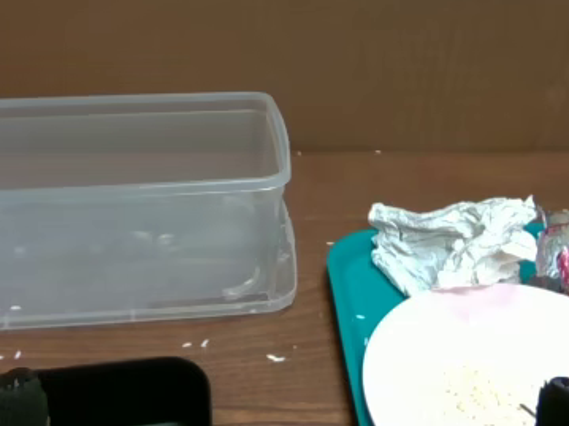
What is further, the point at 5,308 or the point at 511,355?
the point at 5,308

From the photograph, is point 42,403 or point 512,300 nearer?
point 42,403

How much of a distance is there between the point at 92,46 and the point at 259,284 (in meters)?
0.347

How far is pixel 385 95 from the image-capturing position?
1.932ft

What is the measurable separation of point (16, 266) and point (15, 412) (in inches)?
11.26

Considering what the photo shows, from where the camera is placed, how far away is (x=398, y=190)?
517 millimetres

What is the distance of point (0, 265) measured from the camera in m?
0.338

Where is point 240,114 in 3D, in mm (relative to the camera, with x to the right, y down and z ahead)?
(-40, -90, 473)

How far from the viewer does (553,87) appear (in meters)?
0.590

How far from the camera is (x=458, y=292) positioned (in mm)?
349

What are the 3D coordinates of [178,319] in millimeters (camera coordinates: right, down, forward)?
(-73, 73, 357)

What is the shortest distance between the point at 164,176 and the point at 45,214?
19.3 cm

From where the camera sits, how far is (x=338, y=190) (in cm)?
51.8

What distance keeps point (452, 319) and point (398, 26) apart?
1.127 feet

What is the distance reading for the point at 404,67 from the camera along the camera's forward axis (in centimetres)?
57.3

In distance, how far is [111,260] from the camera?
0.342 metres

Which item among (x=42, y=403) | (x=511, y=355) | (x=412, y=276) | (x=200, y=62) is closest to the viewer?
(x=42, y=403)

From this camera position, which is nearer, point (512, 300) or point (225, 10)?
point (512, 300)

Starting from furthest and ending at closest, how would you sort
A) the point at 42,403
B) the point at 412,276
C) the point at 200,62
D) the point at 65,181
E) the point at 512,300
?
1. the point at 200,62
2. the point at 65,181
3. the point at 412,276
4. the point at 512,300
5. the point at 42,403

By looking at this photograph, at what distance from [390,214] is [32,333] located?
275 mm

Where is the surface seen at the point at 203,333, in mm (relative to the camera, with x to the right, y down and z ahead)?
(-54, 80, 344)

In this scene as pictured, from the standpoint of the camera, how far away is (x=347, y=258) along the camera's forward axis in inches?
16.12

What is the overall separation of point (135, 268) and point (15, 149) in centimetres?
22.2
